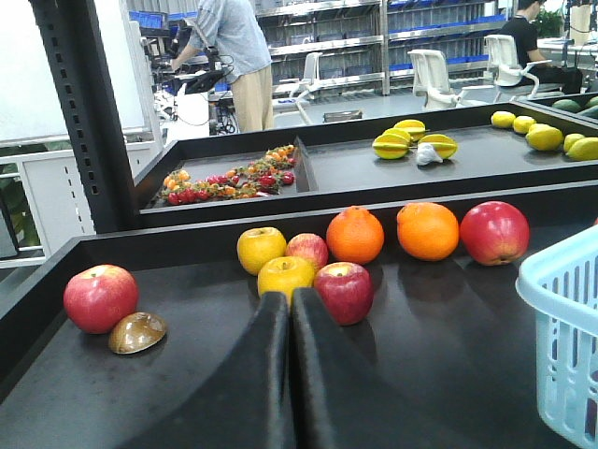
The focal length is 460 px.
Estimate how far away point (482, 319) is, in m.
0.60
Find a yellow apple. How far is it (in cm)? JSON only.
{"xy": [285, 273], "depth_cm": 62.9}
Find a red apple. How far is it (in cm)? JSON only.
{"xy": [345, 291], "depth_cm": 58.6}
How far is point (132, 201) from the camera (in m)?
0.87
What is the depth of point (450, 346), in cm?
55.2
